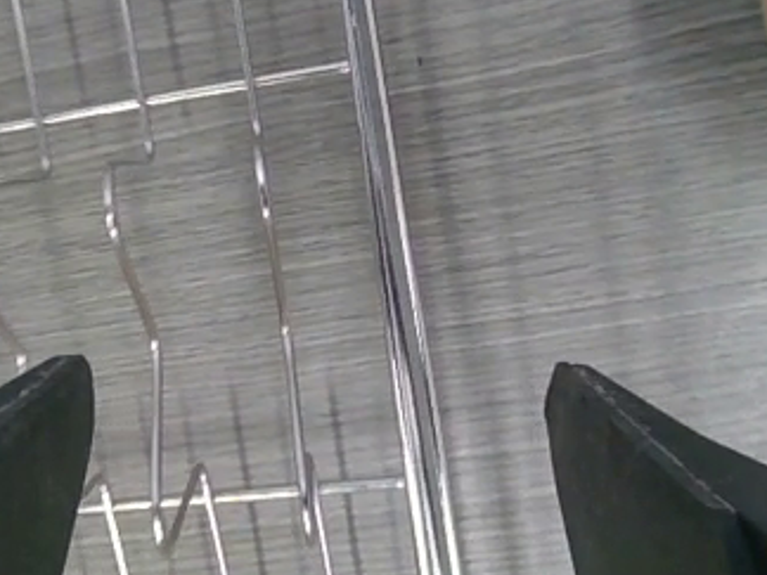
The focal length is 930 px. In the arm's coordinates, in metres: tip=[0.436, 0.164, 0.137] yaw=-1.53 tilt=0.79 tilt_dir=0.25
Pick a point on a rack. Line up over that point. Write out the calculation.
Rack: at (48, 98)
Going straight down, the gripper lands at: (409, 295)
Gap right in the image ~ -0.108 m
Gap up in the image ~ 0.055 m
Image right, in the arm's axes = (cos(yaw), sin(yaw)) = (cos(-1.53), sin(-1.53)) = (0.041, -0.999)
Image up, in the arm's axes = (-sin(yaw), cos(yaw)) = (0.999, 0.041)
Move = gap right * image right + gap up * image up = -0.108 * (0.041, -0.999) + 0.055 * (0.999, 0.041) = (0.051, 0.110) m
New position = tip + move = (0.436, 0.164) + (0.051, 0.110) = (0.487, 0.274) m
Length of the move = sqrt(0.051**2 + 0.110**2) = 0.121 m
Lined up before the move (within 0.02 m)? 0.121 >= 0.02, so no
